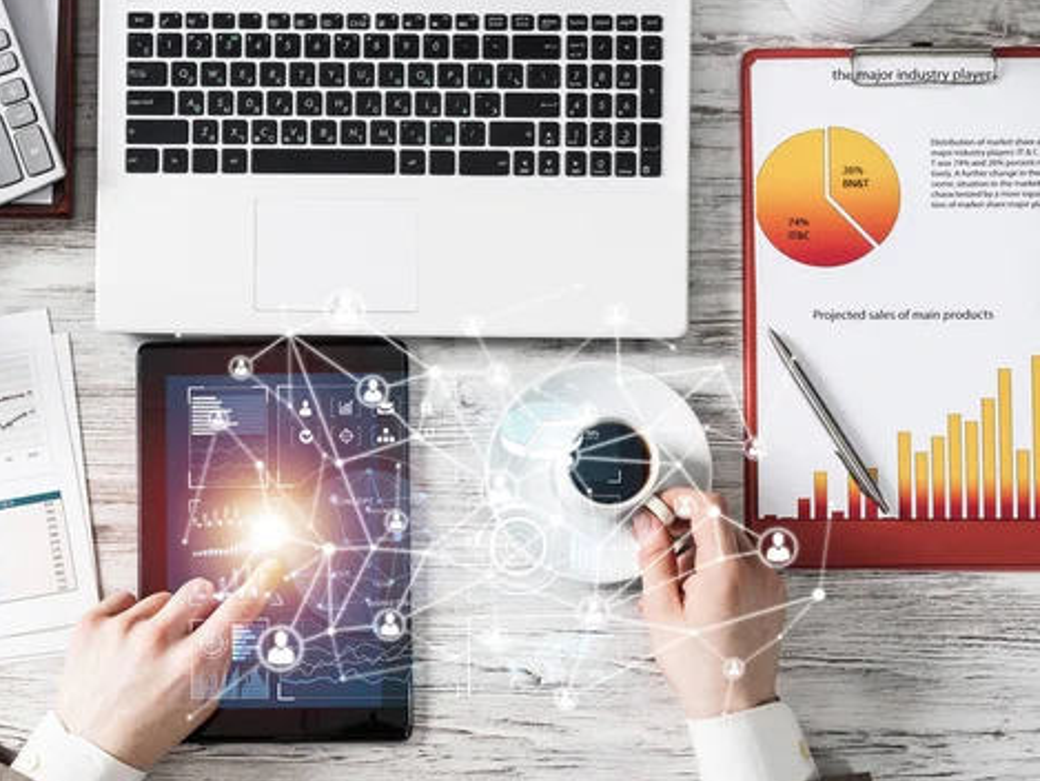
The width of the white saucer at pixel x=548, y=467 is 15.3 cm.
The tablet at pixel x=298, y=509 is roughly 17.2 cm across.
The estimate for the length of the laptop keyboard at pixel x=393, y=96 is 33.3 cm.
